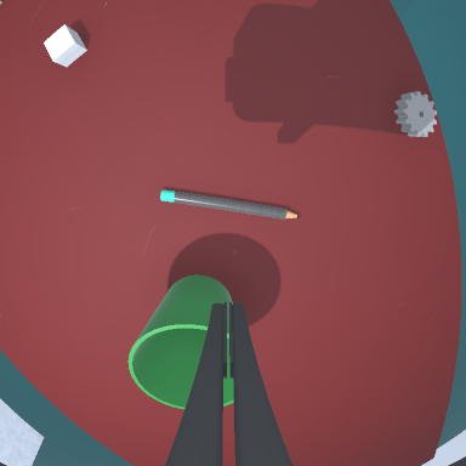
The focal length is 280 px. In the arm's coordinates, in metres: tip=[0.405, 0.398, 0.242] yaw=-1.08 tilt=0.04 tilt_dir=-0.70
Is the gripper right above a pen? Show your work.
Pen: pixel (226, 204)
Going straight down, the gripper lands at: (222, 211)
Error right in the picture ≈ 0.003 m
Error up in the picture ≈ 0.008 m
Picture right, in the arm's axes = (cos(yaw), sin(yaw)) = (cos(-1.08), sin(-1.08)) = (0.471, -0.882)
Picture up, in the arm's axes = (-sin(yaw), cos(yaw)) = (0.882, 0.471)
Move = error right * picture right + error up * picture up = 0.003 * (0.471, -0.882) + 0.008 * (0.882, 0.471) = (0.008, 0.001) m
Target = tip + move = (0.405, 0.398) + (0.008, 0.001) = (0.413, 0.399) m
Distance to move = sqrt(0.008^2 + 0.001^2) = 0.008 m
Lined up (within 0.02 m)? 0.008 < 0.02, so yes
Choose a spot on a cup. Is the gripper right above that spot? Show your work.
Cup: pixel (181, 347)
Going straight down, the gripper lands at: (222, 211)
Error right in the picture ≈ -0.040 m
Error up in the picture ≈ -0.122 m
Picture right, in the arm's axes = (cos(yaw), sin(yaw)) = (cos(-1.08), sin(-1.08)) = (0.471, -0.882)
Picture up, in the arm's axes = (-sin(yaw), cos(yaw)) = (0.882, 0.471)
Move = error right * picture right + error up * picture up = -0.040 * (0.471, -0.882) + (-0.122) * (0.882, 0.471) = (-0.126, -0.022) m
Target = tip + move = (0.405, 0.398) + (-0.126, -0.022) = (0.279, 0.376) m
Distance to move = sqrt((-0.126)^2 + (-0.022)^2) = 0.128 m
Lined up (within 0.02 m)? 0.128 >= 0.02, so no
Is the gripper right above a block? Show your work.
Block: pixel (64, 46)
Going straight down, the gripper lands at: (222, 211)
Error right in the picture ≈ -0.129 m
Error up in the picture ≈ 0.148 m
Picture right, in the arm's axes = (cos(yaw), sin(yaw)) = (cos(-1.08), sin(-1.08)) = (0.471, -0.882)
Picture up, in the arm's axes = (-sin(yaw), cos(yaw)) = (0.882, 0.471)
Move = error right * picture right + error up * picture up = -0.129 * (0.471, -0.882) + 0.148 * (0.882, 0.471) = (0.070, 0.183) m
Target = tip + move = (0.405, 0.398) + (0.070, 0.183) = (0.475, 0.581) m
Distance to move = sqrt(0.070^2 + 0.183^2) = 0.196 m
Lined up (within 0.02 m)? 0.196 >= 0.02, so no
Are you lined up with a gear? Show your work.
Gear: pixel (415, 114)
Going straight down, the gripper lands at: (222, 211)
Error right in the picture ≈ 0.173 m
Error up in the picture ≈ 0.097 m
Picture right, in the arm's axes = (cos(yaw), sin(yaw)) = (cos(-1.08), sin(-1.08)) = (0.471, -0.882)
Picture up, in the arm's axes = (-sin(yaw), cos(yaw)) = (0.882, 0.471)
Move = error right * picture right + error up * picture up = 0.173 * (0.471, -0.882) + 0.097 * (0.882, 0.471) = (0.167, -0.107) m
Target = tip + move = (0.405, 0.398) + (0.167, -0.107) = (0.572, 0.291) m
Distance to move = sqrt(0.167^2 + (-0.107)^2) = 0.198 m
Lined up (within 0.02 m)? 0.198 >= 0.02, so no
